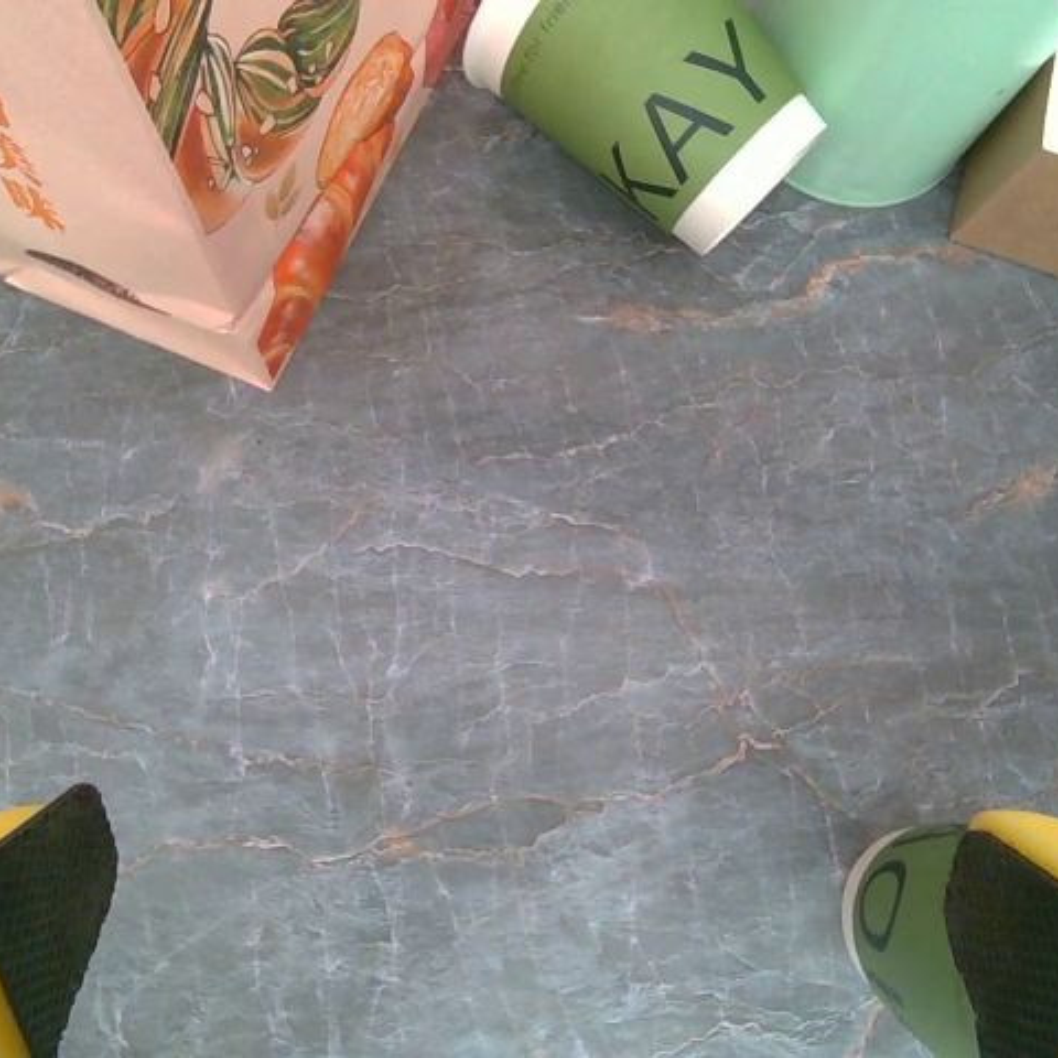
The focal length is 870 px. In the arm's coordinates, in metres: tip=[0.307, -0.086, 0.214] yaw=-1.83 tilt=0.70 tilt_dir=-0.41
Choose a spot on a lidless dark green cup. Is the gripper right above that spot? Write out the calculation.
Lidless dark green cup: at (673, 100)
Spot straight below the gripper: (456, 779)
Error right in the image ~ 0.067 m
Error up in the image ~ 0.216 m
Image right, in the arm's axes = (cos(yaw), sin(yaw)) = (cos(-1.83), sin(-1.83)) = (-0.256, -0.967)
Image up, in the arm's axes = (-sin(yaw), cos(yaw)) = (0.967, -0.256)
Move = error right * image right + error up * image up = 0.067 * (-0.256, -0.967) + 0.216 * (0.967, -0.256) = (0.192, -0.120) m
Target = tip + move = (0.307, -0.086) + (0.192, -0.120) = (0.499, -0.206) m
Length of the move = sqrt(0.192**2 + (-0.120)**2) = 0.226 m
Lined up (within 0.02 m)? 0.226 >= 0.02, so no
